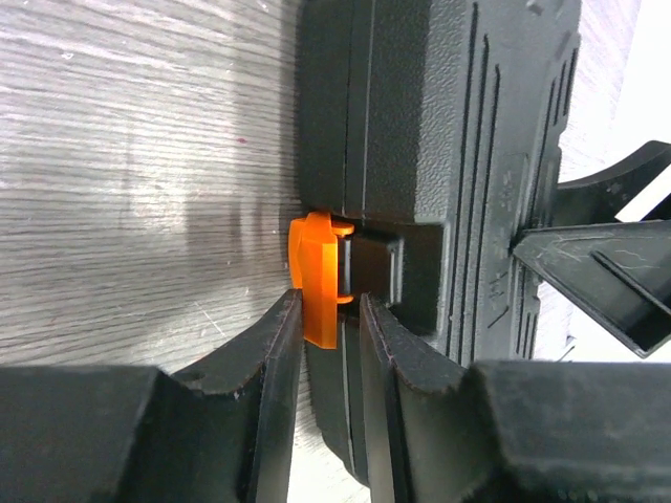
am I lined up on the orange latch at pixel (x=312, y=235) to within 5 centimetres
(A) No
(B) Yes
(B) Yes
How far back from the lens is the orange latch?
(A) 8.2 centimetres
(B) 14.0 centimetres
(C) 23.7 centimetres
(B) 14.0 centimetres
